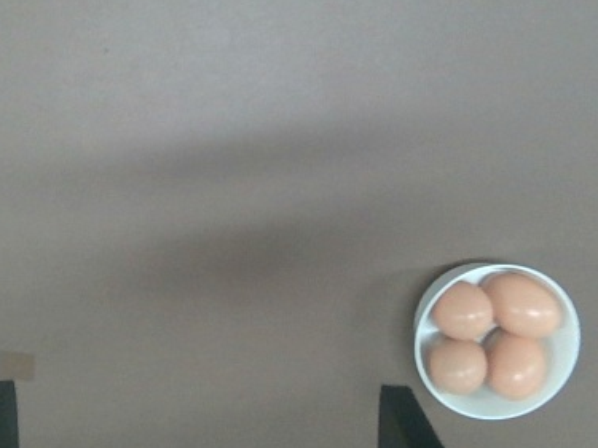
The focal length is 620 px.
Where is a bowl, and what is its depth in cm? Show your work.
Position in the image: (483, 404)
Opposite edges: (415, 341), (579, 341)
Size in the image = 579 − 415 = 164 px
Actual size ≈ 11.8 cm
Distance = focal length × actual size / size in the image = 620 × 11.8 / 164 = 44.6 cm
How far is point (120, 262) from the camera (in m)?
0.484
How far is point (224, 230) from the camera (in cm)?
48.0
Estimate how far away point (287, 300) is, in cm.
48.8
